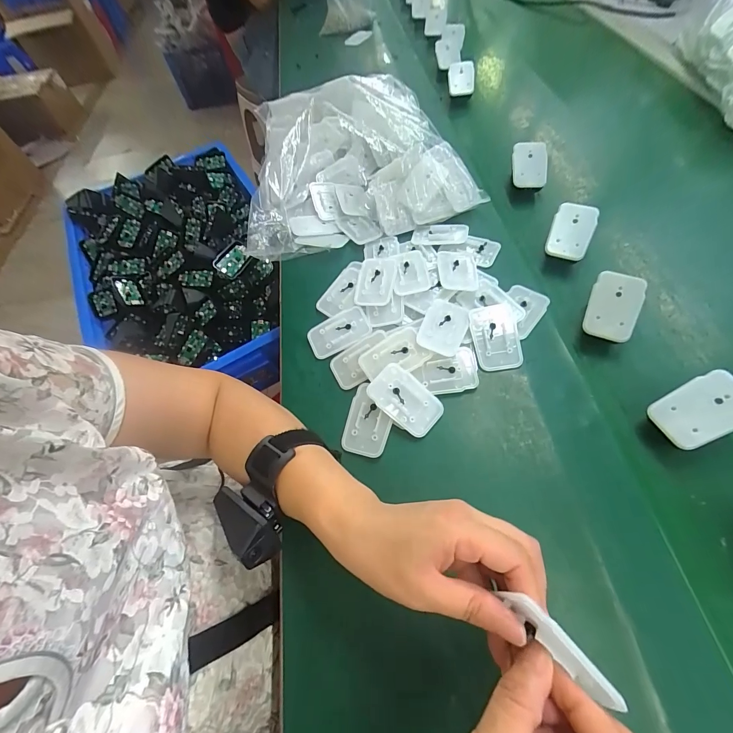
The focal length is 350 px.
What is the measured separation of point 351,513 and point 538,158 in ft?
1.595

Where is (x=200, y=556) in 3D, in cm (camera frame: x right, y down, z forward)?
(-14.6, 16.7, 31.0)

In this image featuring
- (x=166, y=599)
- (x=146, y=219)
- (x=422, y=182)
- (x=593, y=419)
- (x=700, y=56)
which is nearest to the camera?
(x=166, y=599)

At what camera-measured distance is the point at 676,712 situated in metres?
0.217

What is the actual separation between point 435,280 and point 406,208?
11.4 cm

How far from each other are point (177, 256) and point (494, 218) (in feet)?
1.745

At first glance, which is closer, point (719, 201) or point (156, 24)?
point (719, 201)

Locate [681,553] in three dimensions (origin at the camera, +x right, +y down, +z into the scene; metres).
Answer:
(0.236, 0.140, 0.263)

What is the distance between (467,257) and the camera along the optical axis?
1.366ft

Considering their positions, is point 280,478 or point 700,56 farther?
point 700,56

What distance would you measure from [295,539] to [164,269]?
1.847 ft

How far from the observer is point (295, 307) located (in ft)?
1.397

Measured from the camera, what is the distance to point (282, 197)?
18.66 inches

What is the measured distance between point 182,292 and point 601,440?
631 millimetres

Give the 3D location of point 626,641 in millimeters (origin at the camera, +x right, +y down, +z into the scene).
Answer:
(177, 187, 239)

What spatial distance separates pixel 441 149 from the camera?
0.418m

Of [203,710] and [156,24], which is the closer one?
[203,710]

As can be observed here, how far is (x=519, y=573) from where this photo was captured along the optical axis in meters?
0.189

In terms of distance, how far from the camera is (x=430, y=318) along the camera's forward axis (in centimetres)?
37.0

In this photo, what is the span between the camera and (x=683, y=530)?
0.270m

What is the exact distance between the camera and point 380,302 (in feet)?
1.280

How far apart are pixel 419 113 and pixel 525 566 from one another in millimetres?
544

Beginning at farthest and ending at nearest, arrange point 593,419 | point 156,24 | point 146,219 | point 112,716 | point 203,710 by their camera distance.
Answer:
point 156,24 > point 146,219 > point 593,419 > point 203,710 > point 112,716
